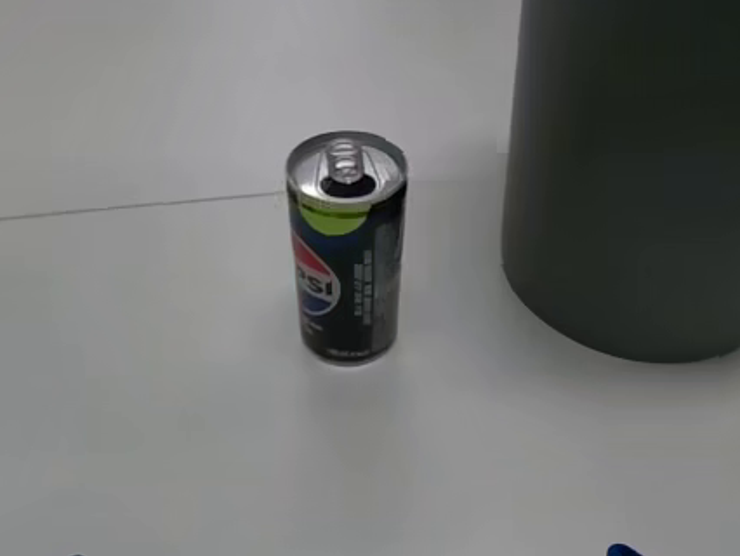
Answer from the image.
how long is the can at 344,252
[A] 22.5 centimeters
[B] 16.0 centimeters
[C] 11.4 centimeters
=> [C]
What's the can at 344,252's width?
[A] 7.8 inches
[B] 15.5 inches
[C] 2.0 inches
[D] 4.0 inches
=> [C]
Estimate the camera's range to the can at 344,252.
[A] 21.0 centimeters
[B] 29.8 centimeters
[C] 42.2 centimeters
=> [B]
